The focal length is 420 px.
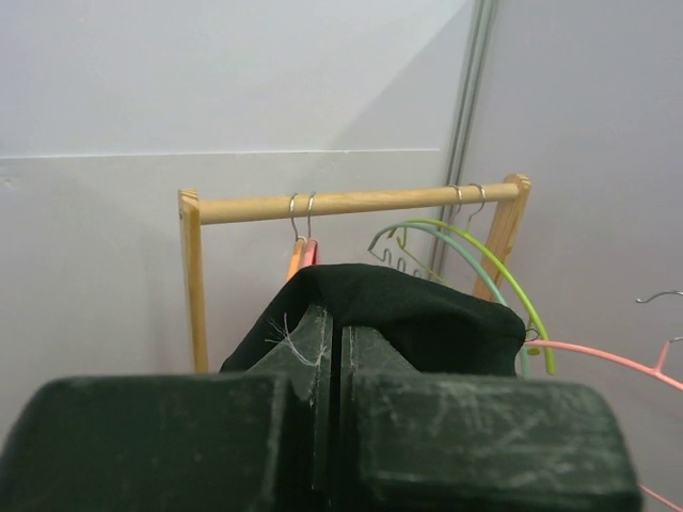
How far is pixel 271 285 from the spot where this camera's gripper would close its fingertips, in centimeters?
68.8

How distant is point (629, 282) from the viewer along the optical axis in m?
0.729

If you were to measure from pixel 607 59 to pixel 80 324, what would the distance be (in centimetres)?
96.1

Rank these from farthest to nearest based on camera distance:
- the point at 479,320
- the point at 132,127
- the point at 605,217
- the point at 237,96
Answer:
the point at 605,217
the point at 237,96
the point at 132,127
the point at 479,320

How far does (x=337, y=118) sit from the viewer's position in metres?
0.771

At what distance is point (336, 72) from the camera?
73.2cm

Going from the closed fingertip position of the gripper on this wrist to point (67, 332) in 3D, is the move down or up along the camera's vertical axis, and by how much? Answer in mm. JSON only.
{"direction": "down", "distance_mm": 98}

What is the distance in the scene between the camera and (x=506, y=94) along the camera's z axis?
85.5 cm

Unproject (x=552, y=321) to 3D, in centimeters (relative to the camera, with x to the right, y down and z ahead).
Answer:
(43.5, 13.2, 85.9)

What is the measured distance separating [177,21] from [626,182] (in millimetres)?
751

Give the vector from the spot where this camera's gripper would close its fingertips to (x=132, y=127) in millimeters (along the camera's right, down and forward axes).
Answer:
(-297, -204, 444)

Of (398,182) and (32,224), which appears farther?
(398,182)

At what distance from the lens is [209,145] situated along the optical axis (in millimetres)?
662

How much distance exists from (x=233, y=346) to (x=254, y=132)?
0.411 meters

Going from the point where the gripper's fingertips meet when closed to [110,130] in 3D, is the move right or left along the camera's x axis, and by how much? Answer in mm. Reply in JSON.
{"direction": "left", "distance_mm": 322}

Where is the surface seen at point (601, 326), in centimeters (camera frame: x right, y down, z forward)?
(48.9, 13.0, 78.1)

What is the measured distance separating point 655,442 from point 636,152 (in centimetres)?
51.1

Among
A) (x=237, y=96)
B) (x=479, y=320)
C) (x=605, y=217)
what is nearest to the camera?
(x=479, y=320)

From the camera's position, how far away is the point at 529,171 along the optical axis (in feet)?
2.775

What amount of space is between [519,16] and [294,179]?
0.543 meters

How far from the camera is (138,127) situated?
1.959 ft

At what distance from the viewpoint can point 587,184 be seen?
75.7 centimetres

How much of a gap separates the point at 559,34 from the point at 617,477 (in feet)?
2.995

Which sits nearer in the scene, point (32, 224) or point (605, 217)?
point (32, 224)

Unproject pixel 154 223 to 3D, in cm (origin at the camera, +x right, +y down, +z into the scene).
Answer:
(-29.5, -5.4, 65.6)

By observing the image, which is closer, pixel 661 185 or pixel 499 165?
pixel 661 185

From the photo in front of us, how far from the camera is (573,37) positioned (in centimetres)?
73.1
